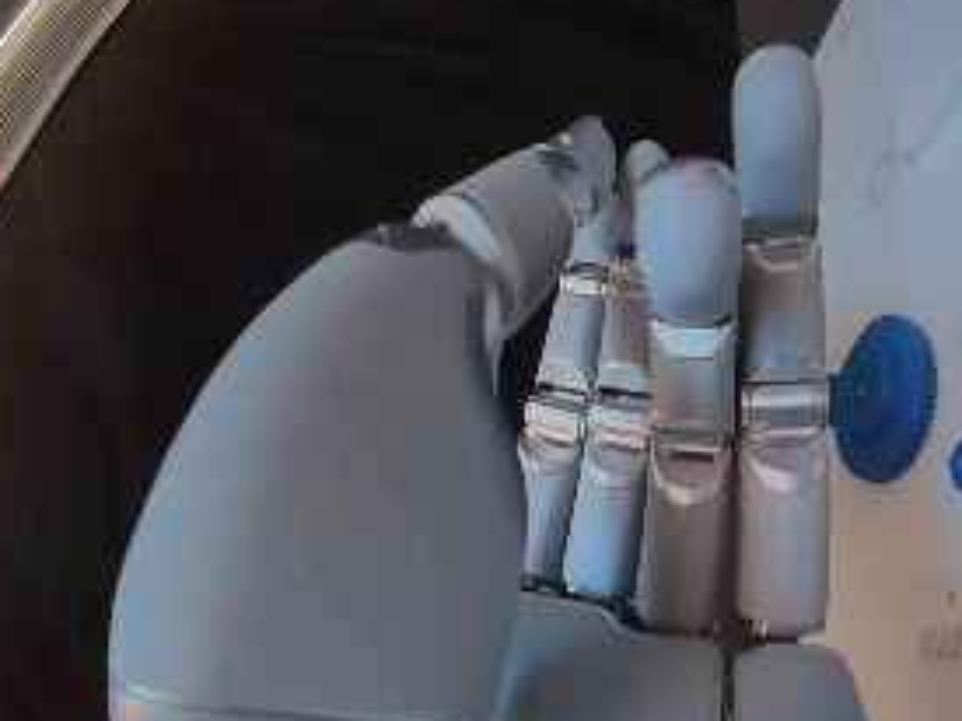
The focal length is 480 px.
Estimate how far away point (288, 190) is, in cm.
84.3
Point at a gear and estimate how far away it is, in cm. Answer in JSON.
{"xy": [883, 397], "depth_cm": 14.9}
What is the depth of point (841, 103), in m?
0.248
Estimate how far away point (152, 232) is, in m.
0.878
